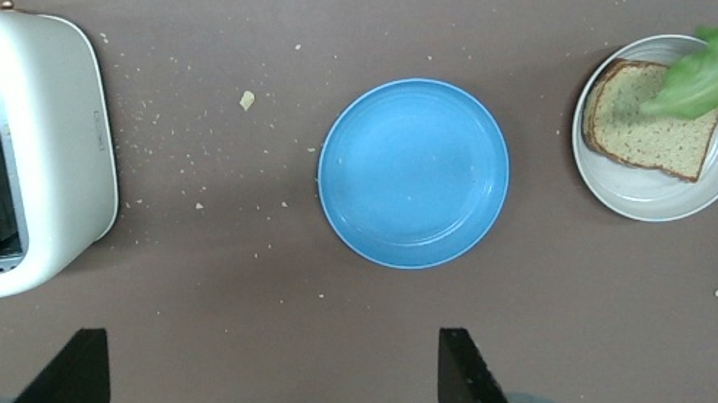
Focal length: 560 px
If the gripper moved sideways into the toaster, which side of the gripper, right or left, would trail behind the contact, as the camera sees it?

right

Going to the toaster and then back again, does the gripper move leftward first, in the camera's view?

yes

